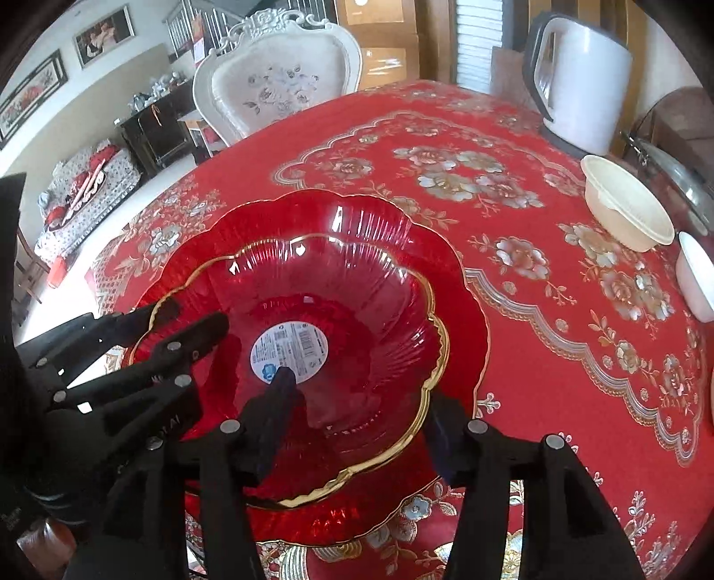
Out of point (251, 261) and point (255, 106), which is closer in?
Point (251, 261)

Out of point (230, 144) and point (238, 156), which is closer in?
Point (238, 156)

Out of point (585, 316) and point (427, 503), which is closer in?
Point (427, 503)

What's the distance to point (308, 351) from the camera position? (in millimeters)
About 153 millimeters

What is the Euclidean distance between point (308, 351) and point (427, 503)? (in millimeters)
About 107 millimeters

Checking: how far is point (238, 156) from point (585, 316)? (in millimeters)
About 447 millimeters

